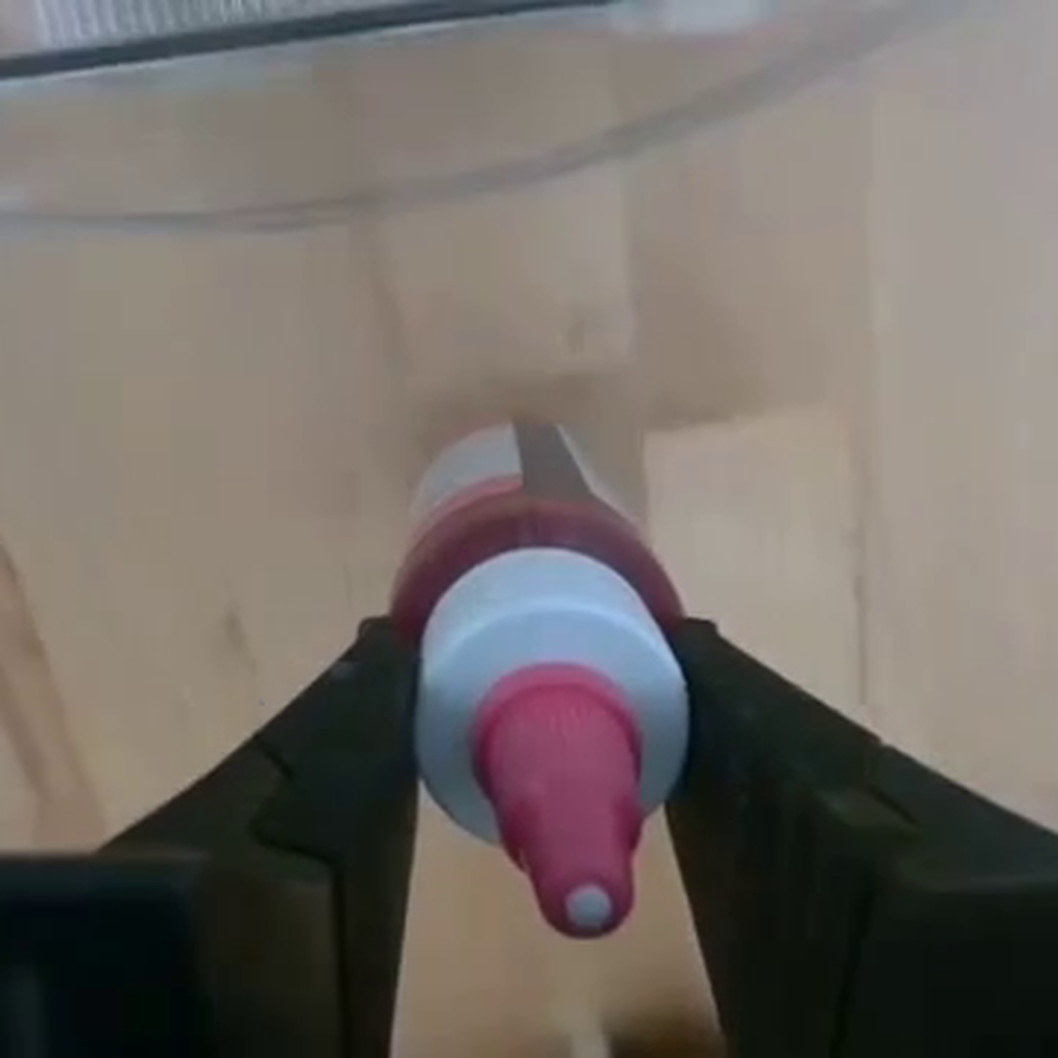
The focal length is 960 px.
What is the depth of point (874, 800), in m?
0.066
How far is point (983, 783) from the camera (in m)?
0.230
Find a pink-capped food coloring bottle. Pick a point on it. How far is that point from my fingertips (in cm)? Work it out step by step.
Where the fingertips would meet: at (542, 691), depth ≈ 10.9 cm
Pink-capped food coloring bottle: at (524, 692), depth ≈ 8.7 cm
Forward = object depth - fingertip depth = 8.7 - 10.9 = -2.2 cm
Right of the fingertips ≈ -0.4 cm
Down from the fingertips ≈ -0.4 cm
Total distance = √(forward² + right² + down²) = √((-2.2)² + (-0.4)² + (-0.4)²) = 2.3 cm
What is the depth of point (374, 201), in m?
0.184
